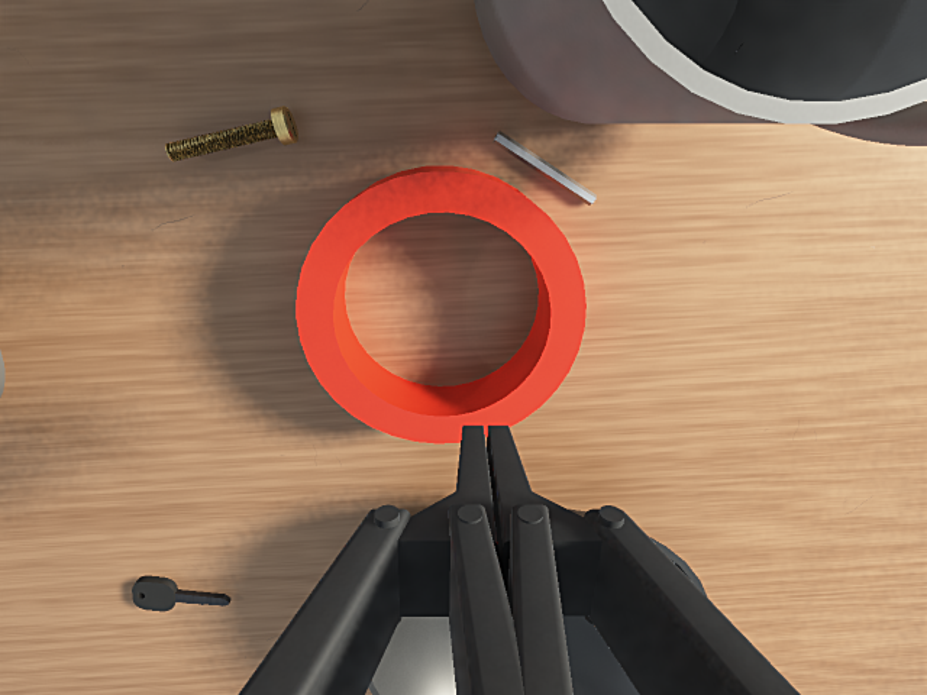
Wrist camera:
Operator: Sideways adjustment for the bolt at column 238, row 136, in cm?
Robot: 8 centimetres left
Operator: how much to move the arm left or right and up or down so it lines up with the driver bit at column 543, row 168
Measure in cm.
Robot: 2 centimetres right; 7 centimetres up
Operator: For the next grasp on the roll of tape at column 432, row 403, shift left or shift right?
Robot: left
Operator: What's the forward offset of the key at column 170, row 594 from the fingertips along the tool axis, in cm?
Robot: about 8 centimetres
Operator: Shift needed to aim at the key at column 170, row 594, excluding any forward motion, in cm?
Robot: 15 centimetres left; 13 centimetres down
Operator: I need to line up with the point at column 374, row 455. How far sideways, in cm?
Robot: 4 centimetres left
